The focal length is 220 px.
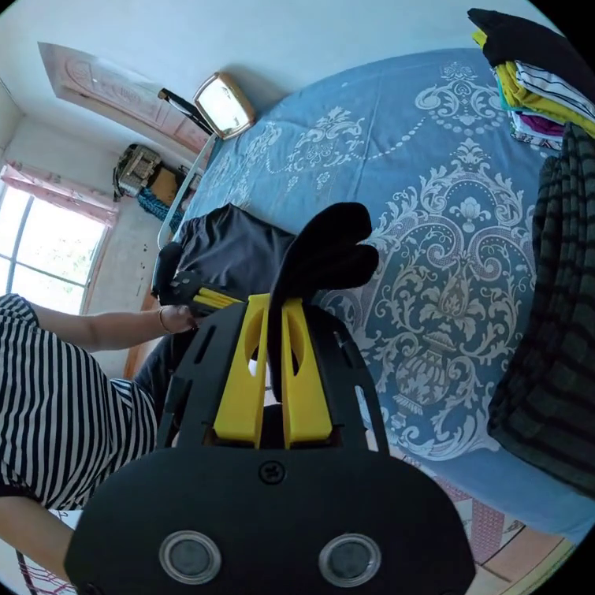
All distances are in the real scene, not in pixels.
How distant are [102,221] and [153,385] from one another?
356.1cm

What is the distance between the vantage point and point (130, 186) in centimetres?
213.2

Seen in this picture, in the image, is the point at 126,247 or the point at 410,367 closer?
the point at 410,367

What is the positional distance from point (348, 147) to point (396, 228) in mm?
319

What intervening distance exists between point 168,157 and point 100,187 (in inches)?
54.50

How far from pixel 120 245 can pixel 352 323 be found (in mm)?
4049

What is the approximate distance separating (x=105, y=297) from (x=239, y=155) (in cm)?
364.1

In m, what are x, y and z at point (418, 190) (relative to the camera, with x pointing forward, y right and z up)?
(0.369, 0.239, 0.205)

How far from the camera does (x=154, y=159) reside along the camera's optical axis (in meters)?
2.156

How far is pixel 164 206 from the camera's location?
259.8 centimetres

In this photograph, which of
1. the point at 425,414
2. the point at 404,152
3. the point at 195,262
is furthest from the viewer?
the point at 195,262

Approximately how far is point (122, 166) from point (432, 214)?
3.369 meters

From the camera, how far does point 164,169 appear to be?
2.414 meters

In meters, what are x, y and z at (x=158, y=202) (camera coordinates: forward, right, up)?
(2.552, -1.921, 1.348)

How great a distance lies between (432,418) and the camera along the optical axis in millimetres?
258

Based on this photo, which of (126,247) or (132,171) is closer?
(132,171)

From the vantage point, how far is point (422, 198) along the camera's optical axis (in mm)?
361

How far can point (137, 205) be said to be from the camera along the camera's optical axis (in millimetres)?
2866

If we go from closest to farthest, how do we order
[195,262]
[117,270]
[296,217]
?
[296,217], [195,262], [117,270]

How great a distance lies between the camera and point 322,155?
1.940 feet

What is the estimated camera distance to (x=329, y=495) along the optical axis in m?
0.040

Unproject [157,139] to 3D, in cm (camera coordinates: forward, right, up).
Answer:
(188.3, -159.5, 189.7)

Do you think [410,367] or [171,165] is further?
[171,165]
